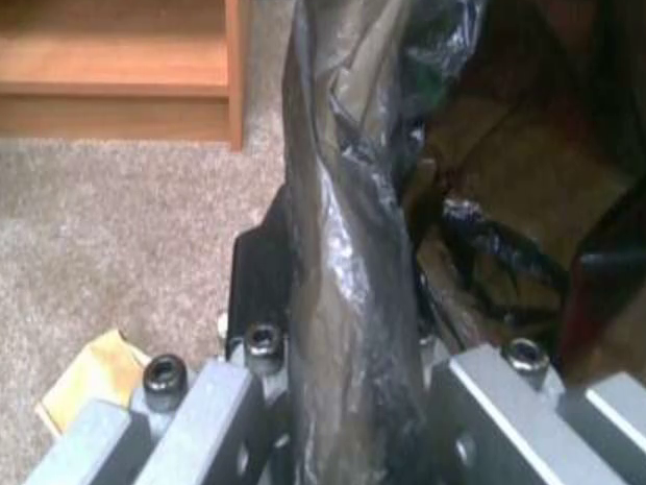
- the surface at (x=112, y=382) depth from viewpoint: 37.2 centimeters
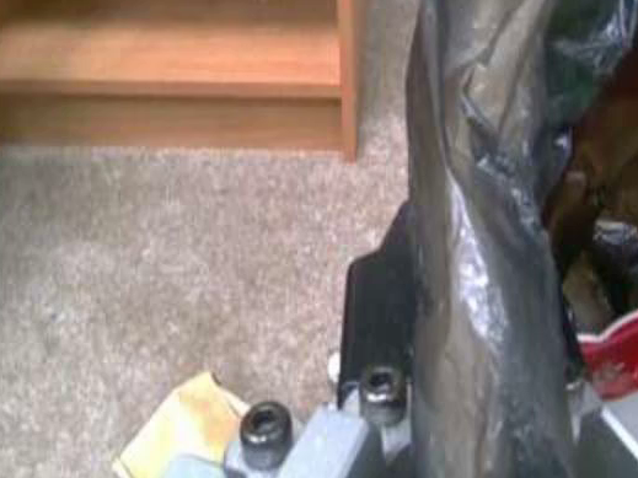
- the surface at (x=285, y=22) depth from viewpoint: 66.2 centimeters
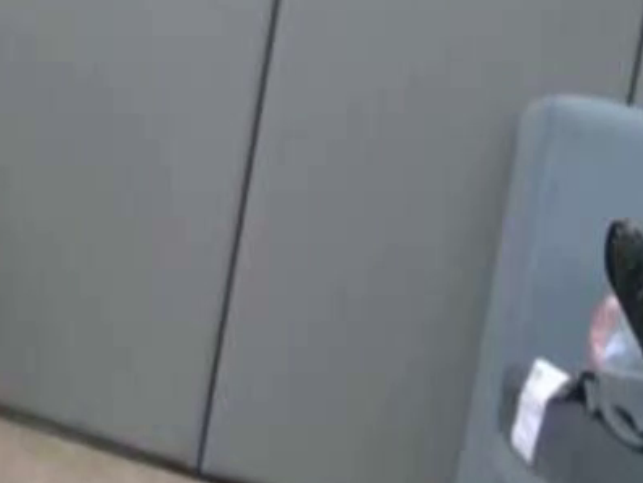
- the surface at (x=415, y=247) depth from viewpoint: 130.3 centimeters
